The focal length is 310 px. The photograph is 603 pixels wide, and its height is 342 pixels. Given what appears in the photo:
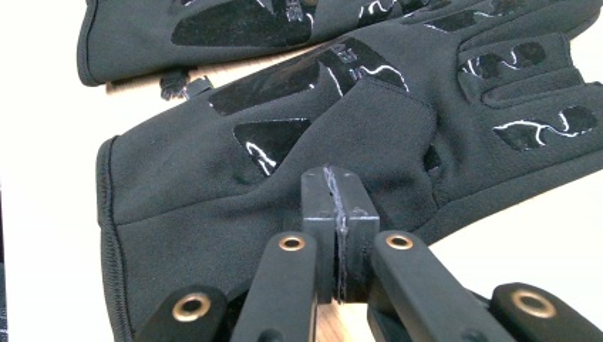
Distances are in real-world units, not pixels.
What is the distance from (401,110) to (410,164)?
0.02 meters

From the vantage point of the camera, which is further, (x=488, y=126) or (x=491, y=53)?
(x=491, y=53)

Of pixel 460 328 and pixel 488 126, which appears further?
pixel 488 126

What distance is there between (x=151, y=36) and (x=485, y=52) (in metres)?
0.17

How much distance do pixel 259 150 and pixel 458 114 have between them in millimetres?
84

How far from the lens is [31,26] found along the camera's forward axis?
0.20m

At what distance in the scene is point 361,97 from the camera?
0.415ft

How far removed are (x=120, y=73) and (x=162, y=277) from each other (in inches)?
4.80

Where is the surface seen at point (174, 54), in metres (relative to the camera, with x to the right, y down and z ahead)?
(-0.069, -0.063, 0.167)

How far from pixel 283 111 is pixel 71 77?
5.51 inches

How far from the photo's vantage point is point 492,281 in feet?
0.35

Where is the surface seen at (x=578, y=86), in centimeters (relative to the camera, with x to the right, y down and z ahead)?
(12.5, -3.8, 13.9)

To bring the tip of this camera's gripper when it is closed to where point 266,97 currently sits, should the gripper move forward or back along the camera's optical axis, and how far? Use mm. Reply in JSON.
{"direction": "forward", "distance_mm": 27}

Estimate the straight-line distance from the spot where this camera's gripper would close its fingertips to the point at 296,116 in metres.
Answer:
0.04

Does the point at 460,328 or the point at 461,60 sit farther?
the point at 461,60

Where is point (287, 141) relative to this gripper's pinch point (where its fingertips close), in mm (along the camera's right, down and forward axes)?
(-14, -18, 11)

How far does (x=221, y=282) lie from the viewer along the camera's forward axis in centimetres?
10.0

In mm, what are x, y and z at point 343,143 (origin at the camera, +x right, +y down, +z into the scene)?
(16, -10, 118)

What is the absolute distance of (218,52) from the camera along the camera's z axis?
0.555 feet

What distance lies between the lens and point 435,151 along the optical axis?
0.12 meters

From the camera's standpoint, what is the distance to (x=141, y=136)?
0.446 feet

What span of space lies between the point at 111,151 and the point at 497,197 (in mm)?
155

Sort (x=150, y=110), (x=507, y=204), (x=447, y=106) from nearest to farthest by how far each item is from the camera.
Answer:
(x=507, y=204) < (x=447, y=106) < (x=150, y=110)

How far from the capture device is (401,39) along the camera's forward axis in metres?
0.15

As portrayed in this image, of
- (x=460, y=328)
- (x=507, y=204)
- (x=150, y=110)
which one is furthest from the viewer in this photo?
(x=150, y=110)

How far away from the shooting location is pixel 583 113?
0.13m

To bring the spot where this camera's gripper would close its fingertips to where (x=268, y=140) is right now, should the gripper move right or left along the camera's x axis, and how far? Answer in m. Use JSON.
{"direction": "left", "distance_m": 0.022}
